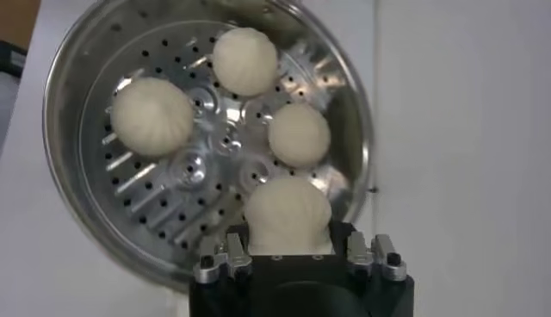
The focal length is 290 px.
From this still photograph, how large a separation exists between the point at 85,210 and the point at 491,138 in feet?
2.411

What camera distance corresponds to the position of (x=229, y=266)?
0.500 ft

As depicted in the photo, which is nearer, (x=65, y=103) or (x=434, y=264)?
(x=65, y=103)

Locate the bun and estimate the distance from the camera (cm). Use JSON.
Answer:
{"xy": [287, 215], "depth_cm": 22.7}

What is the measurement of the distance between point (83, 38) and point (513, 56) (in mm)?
738

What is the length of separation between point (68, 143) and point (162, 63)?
123 mm

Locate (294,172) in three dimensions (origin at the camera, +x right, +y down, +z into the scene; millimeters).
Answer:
(19, 13, 346)

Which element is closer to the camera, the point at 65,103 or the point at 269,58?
the point at 65,103

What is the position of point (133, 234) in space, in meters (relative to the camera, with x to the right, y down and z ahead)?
(-0.136, 0.069, 0.268)

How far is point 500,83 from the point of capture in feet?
1.915

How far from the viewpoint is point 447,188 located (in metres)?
0.593

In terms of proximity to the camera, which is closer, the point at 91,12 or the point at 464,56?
the point at 91,12

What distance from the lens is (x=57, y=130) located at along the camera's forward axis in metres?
0.202

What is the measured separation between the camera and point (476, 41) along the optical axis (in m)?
0.558

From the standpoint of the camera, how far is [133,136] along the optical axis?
255 mm

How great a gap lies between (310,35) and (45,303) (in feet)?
1.494

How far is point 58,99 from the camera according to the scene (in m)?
0.207

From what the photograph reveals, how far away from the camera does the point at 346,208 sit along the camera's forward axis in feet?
0.944
